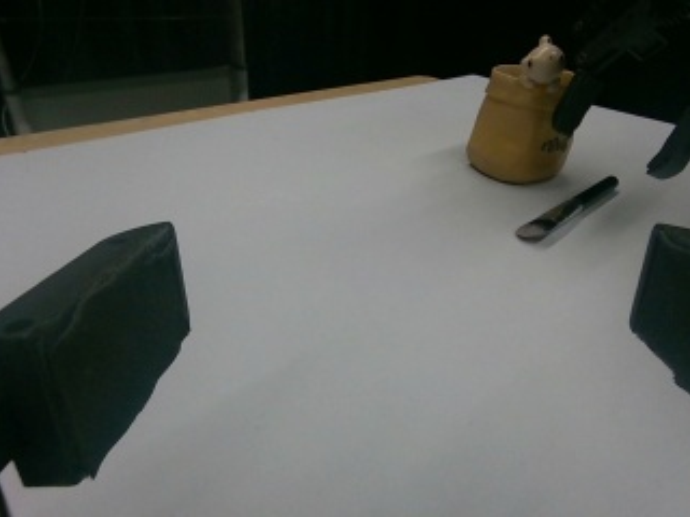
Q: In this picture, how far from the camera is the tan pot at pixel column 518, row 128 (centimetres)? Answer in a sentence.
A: The tan pot at pixel column 518, row 128 appears at a camera distance of 34.6 cm.
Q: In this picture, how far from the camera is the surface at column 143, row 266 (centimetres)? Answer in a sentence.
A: The surface at column 143, row 266 appears at a camera distance of 7.6 cm.
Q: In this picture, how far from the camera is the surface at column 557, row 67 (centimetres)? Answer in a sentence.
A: The surface at column 557, row 67 appears at a camera distance of 31.7 cm.
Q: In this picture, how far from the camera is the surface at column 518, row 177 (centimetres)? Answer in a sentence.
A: The surface at column 518, row 177 appears at a camera distance of 36.2 cm.
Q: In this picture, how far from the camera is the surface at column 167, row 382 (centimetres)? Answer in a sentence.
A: The surface at column 167, row 382 appears at a camera distance of 18.7 cm.
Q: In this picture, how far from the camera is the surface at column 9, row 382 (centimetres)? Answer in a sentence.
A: The surface at column 9, row 382 appears at a camera distance of 5.8 cm.
